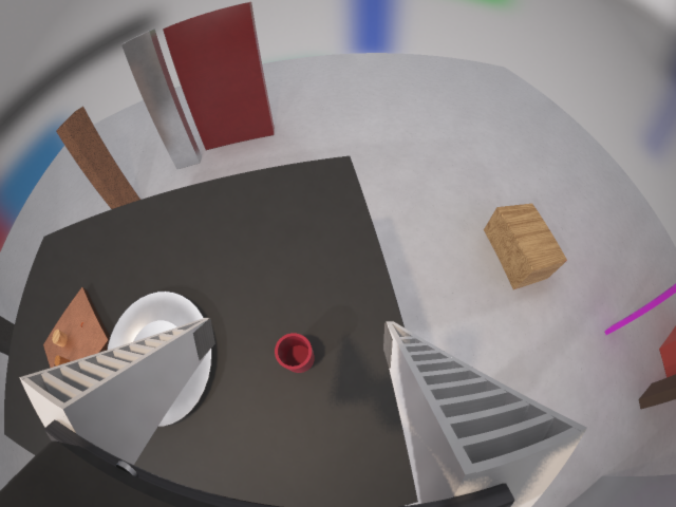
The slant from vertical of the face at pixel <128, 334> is 73°.
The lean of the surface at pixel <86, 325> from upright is 89°.
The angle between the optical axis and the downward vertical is 33°.
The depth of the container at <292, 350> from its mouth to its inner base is 2 inches.
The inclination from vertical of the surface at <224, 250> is 90°.
